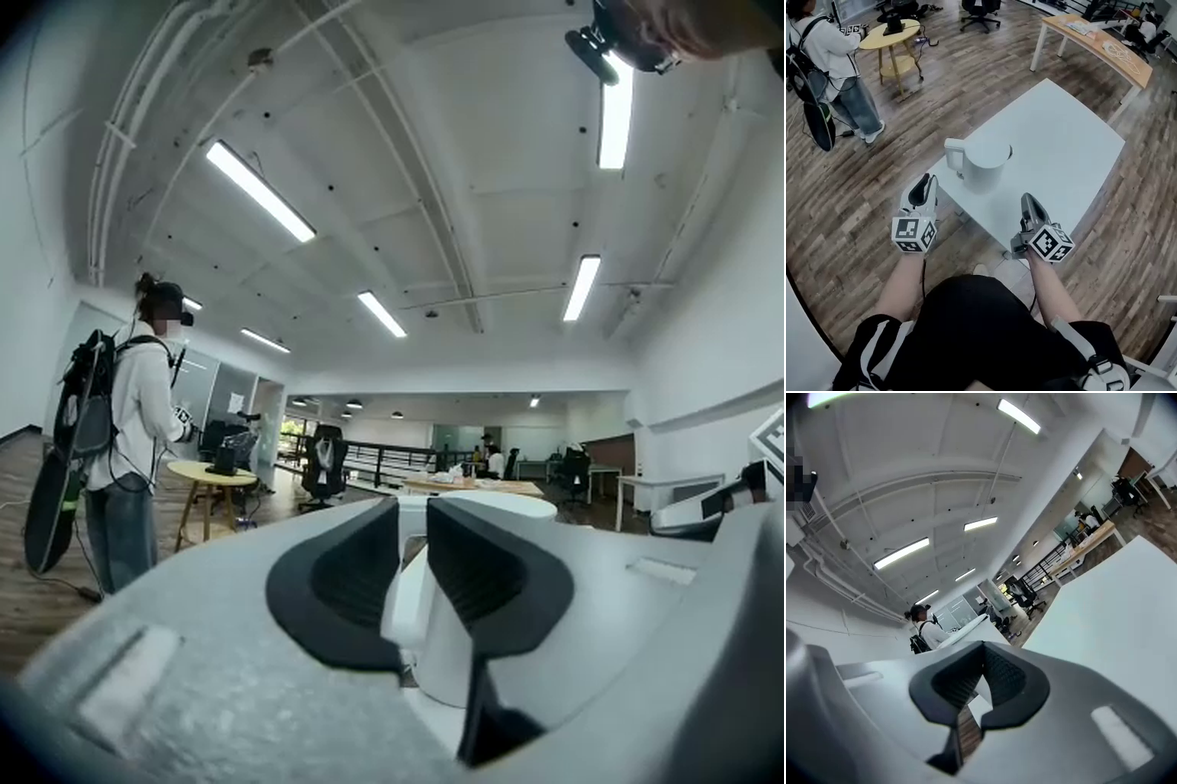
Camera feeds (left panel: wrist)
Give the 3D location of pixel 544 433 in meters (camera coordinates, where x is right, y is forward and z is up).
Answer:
(3.496, 4.689, -0.957)

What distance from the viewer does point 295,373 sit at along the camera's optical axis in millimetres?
6214

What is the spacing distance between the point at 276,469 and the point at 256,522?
3.47 meters

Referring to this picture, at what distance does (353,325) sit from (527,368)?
3.65 meters

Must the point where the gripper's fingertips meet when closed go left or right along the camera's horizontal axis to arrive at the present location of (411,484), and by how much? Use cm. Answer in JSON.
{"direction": "right", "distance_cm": 13.1}

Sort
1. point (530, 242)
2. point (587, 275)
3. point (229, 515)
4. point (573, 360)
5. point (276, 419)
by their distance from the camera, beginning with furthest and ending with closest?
point (276, 419)
point (573, 360)
point (530, 242)
point (587, 275)
point (229, 515)

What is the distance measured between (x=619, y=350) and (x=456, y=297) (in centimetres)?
303.7

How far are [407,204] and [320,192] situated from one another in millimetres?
975

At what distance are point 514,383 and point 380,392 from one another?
8.656ft

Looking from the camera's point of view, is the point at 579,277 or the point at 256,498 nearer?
the point at 579,277

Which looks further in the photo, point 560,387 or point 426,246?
point 560,387

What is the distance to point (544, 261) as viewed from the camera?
2307 mm

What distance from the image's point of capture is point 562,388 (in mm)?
3324

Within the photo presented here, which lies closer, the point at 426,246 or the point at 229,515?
the point at 229,515

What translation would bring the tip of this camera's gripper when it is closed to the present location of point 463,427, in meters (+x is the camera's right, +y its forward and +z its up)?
(1.724, 5.380, -0.840)

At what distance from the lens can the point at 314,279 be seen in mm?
3604

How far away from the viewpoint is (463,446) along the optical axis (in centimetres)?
540.0

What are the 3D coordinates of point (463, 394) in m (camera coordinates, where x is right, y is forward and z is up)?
(1.312, 4.153, -0.044)

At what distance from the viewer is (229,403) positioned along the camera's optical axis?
475.9cm

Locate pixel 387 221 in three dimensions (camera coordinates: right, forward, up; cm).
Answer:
(-8.7, 234.9, 199.8)

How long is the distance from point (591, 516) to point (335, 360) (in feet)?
19.87

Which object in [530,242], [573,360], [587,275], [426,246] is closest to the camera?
[587,275]

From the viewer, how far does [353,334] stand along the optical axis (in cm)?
539.9

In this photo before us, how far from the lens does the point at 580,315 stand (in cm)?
304.6

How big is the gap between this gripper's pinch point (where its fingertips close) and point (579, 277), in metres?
2.74

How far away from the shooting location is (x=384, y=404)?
622.4cm

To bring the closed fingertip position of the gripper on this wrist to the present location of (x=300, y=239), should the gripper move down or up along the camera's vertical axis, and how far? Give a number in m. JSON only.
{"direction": "up", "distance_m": 1.450}
